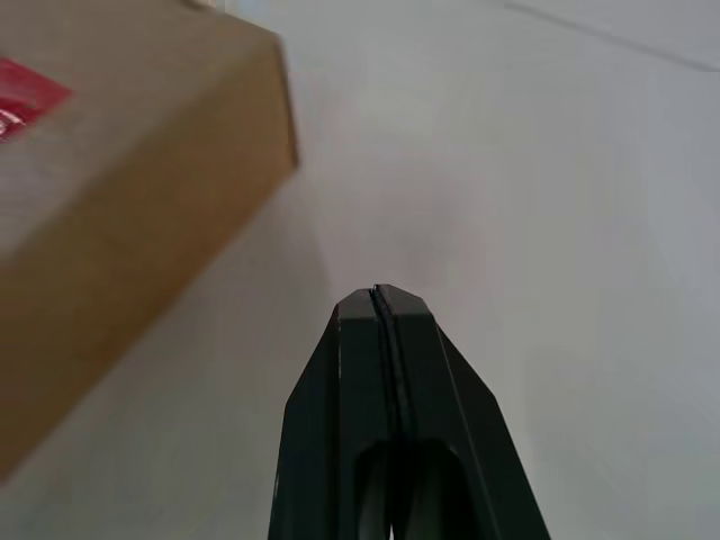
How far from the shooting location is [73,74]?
11.9 cm

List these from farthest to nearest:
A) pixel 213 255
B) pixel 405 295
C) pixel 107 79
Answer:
pixel 213 255 > pixel 107 79 > pixel 405 295

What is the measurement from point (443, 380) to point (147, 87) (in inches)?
4.26

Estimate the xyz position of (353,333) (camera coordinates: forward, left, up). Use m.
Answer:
(0.070, 0.000, -0.010)

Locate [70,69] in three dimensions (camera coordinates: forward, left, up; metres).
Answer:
(0.120, 0.078, 0.056)

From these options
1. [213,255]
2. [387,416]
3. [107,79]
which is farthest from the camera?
[213,255]

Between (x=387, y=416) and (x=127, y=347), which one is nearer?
(x=387, y=416)

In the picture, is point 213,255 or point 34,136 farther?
point 213,255

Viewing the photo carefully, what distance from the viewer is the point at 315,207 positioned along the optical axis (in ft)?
0.563

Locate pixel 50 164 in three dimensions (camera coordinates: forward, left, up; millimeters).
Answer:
(104, 73, 25)

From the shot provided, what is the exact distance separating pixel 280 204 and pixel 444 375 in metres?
0.124

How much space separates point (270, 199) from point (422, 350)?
122 millimetres

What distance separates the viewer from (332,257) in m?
0.159

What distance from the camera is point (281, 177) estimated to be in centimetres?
17.4

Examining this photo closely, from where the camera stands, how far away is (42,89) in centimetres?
11.6

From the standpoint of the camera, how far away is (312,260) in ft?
0.521

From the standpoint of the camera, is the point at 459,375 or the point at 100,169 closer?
the point at 459,375

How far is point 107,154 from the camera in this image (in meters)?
0.106

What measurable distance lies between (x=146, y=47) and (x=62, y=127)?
0.034 meters

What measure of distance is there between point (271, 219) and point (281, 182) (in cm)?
1.7

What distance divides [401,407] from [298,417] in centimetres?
1.4

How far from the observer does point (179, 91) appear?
116mm

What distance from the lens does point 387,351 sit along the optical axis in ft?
0.224
